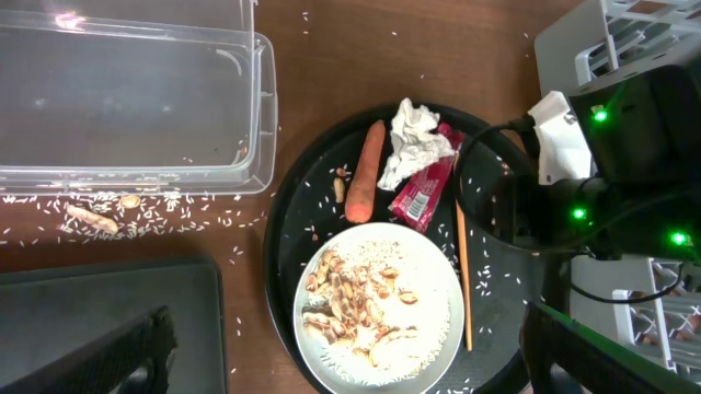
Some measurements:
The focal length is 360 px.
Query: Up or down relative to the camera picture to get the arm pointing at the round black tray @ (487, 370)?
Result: down
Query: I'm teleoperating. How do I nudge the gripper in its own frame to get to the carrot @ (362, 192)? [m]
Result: right by 0.012, down by 0.092, forward by 0.277
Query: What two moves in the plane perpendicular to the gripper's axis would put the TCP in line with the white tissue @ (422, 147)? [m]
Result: right by 0.081, down by 0.055
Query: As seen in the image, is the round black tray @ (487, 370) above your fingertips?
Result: no
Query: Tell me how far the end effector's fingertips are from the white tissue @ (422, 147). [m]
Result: 0.335
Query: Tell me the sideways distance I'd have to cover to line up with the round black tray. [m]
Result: right by 0.159
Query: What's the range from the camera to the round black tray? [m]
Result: 0.408
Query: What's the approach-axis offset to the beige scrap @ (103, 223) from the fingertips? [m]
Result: 0.234
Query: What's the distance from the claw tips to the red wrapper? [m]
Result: 0.329
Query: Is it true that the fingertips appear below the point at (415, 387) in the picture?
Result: no
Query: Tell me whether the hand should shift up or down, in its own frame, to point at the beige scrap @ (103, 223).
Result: down
